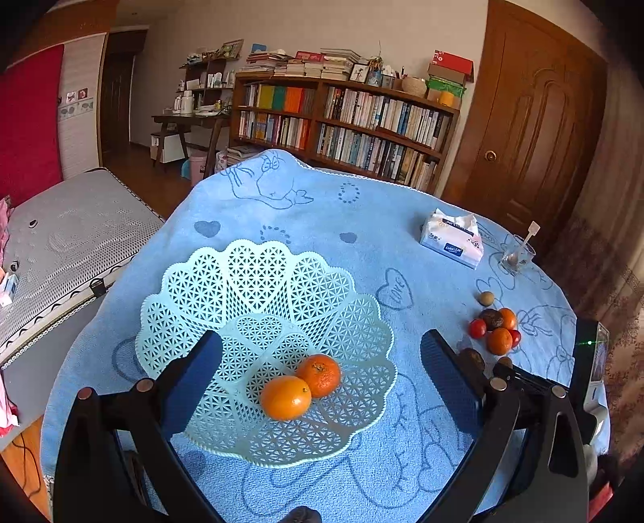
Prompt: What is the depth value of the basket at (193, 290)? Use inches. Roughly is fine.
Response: 9 inches

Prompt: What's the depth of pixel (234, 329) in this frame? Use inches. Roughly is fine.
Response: 9 inches

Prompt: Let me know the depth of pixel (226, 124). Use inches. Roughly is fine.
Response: 69 inches

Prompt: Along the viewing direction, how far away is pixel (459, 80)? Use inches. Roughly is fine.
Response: 35 inches

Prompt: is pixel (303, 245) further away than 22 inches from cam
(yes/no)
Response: no

